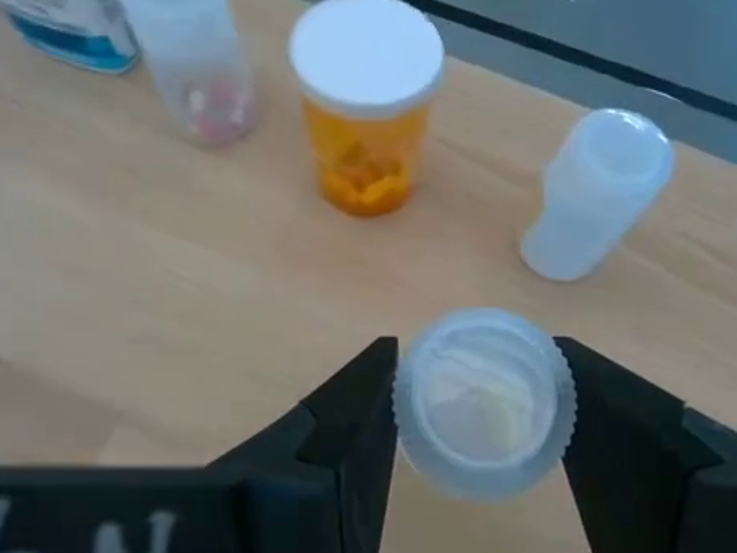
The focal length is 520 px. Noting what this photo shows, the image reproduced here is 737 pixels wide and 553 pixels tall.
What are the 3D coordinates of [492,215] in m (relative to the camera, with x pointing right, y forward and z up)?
(0.050, 0.206, 0.025)

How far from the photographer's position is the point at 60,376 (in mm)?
181

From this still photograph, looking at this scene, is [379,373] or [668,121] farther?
[668,121]

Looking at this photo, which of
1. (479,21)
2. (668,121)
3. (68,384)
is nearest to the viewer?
(68,384)

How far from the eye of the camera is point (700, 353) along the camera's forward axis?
0.589ft

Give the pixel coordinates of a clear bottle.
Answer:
(481,402)

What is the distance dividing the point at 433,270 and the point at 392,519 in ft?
0.284

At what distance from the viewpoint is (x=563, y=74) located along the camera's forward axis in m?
1.593

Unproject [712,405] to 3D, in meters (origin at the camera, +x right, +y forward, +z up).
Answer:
(0.121, 0.172, -0.046)

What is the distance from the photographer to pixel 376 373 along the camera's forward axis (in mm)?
86

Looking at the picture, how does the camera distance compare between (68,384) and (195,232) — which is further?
(195,232)

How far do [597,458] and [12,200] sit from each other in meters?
0.220

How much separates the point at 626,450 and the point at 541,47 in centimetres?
184.6

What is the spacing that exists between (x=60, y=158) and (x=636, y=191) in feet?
0.696

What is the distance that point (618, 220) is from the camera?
156 mm

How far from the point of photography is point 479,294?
0.629 ft

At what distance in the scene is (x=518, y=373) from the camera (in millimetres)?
91

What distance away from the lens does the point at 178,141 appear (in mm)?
220
